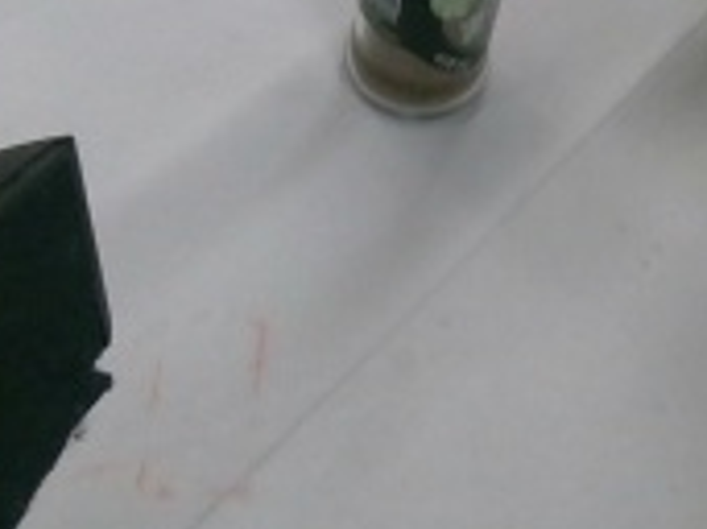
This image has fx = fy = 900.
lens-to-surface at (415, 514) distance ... 200 millimeters
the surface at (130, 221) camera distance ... 233 millimeters
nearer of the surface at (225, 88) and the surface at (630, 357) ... The surface at (630, 357)
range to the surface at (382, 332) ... 221 millimeters
